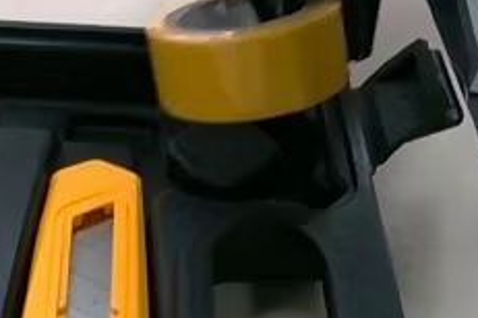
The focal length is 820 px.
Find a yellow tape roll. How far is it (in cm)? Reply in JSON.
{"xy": [226, 67], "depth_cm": 17.0}
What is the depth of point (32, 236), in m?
0.185
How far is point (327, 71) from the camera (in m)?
0.175
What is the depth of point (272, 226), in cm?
18.8
